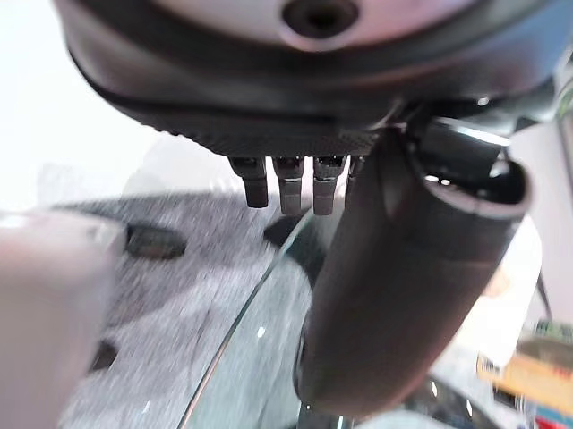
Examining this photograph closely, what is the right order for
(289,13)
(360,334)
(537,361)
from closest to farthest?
1. (289,13)
2. (360,334)
3. (537,361)

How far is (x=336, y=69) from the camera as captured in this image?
4.4 centimetres

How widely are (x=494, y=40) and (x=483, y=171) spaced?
23 millimetres

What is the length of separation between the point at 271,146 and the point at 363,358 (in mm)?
68

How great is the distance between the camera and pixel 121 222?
54.0 cm

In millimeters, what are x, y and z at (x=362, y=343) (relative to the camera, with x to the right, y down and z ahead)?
(17, 33, 78)

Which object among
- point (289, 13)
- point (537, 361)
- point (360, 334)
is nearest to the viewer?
point (289, 13)

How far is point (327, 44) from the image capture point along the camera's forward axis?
0.042m

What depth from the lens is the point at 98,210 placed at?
1.721 ft

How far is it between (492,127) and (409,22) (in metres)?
0.026

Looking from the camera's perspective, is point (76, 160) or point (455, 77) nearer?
point (455, 77)

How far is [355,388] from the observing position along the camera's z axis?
0.093 m

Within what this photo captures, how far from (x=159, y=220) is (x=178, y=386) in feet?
1.216

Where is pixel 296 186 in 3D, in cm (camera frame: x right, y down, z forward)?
(-0.2, -2.5, 16.7)

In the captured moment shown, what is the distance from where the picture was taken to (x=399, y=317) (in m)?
0.064

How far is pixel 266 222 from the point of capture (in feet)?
2.233

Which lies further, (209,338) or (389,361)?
(209,338)

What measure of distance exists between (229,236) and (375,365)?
0.585 m

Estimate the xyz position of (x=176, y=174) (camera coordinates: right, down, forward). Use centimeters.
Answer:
(-26.6, -11.2, 58.4)

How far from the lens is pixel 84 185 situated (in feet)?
1.690

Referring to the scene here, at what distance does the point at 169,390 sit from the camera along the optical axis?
598mm

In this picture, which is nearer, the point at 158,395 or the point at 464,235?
the point at 464,235

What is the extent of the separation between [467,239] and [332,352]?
0.056 meters
